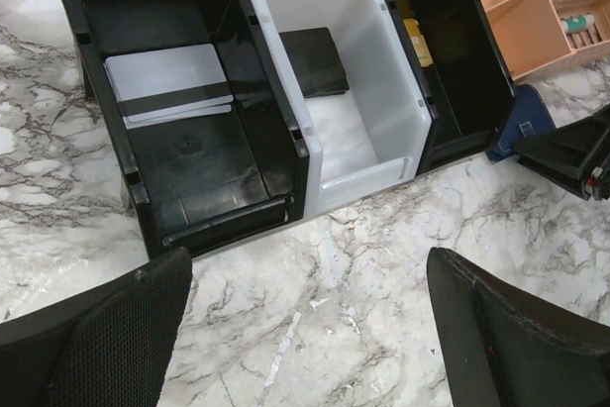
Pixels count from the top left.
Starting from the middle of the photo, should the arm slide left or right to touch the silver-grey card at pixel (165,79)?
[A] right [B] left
[B]
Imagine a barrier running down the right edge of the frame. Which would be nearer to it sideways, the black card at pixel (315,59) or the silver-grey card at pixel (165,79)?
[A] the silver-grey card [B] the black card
[B]
